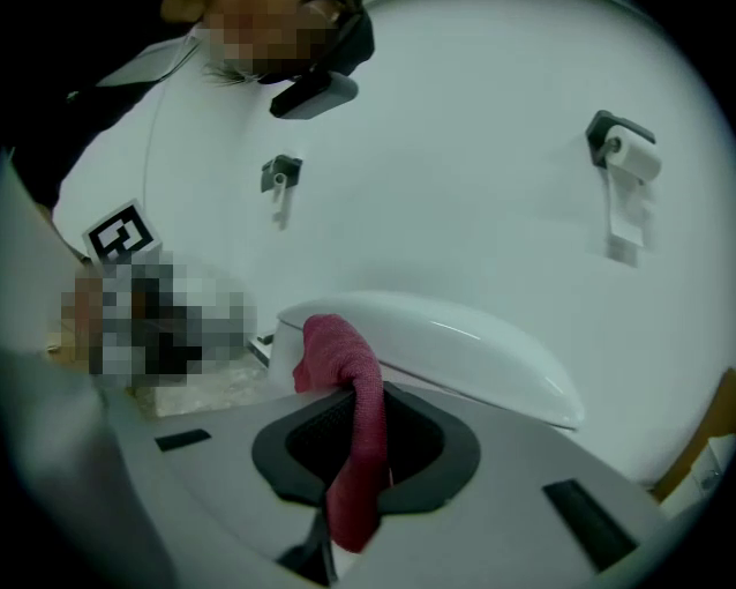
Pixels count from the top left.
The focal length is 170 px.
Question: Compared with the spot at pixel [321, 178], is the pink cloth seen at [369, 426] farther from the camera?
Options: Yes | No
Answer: No

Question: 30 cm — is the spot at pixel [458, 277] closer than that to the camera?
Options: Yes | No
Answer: No

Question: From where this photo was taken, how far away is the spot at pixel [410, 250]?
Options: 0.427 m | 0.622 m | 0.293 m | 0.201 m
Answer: 0.427 m

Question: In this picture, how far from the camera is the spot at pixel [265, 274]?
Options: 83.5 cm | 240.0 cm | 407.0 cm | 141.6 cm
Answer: 83.5 cm

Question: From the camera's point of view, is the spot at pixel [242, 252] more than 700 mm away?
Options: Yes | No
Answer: Yes

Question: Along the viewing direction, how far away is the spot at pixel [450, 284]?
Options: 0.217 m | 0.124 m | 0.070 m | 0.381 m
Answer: 0.381 m

